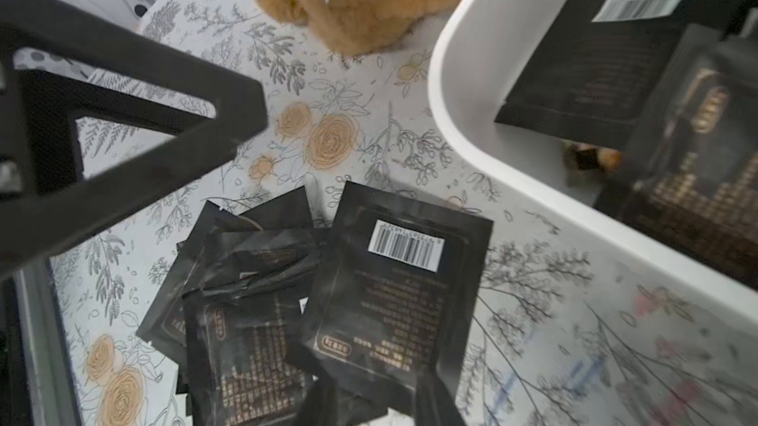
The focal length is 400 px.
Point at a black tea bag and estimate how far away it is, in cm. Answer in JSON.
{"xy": [387, 318], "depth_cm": 18.9}
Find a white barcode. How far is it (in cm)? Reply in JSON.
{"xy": [407, 246], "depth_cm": 20.1}
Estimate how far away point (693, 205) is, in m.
0.138
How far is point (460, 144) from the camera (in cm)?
14.6
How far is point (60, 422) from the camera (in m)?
0.266
